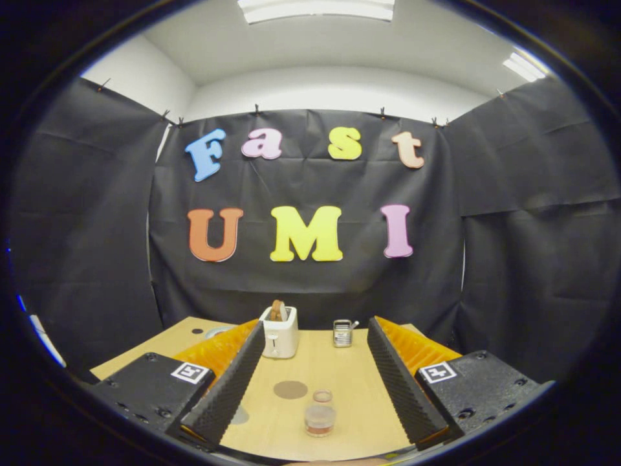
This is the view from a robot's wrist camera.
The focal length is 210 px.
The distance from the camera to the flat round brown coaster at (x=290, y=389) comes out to 41.5 centimeters.
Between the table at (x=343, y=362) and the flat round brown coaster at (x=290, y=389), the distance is 21.9 centimeters.
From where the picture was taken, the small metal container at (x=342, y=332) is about 69.1 centimeters away.
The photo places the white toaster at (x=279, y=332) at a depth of 58.7 centimeters.
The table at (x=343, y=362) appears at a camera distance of 56.1 centimeters.
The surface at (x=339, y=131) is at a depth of 105.3 centimeters.
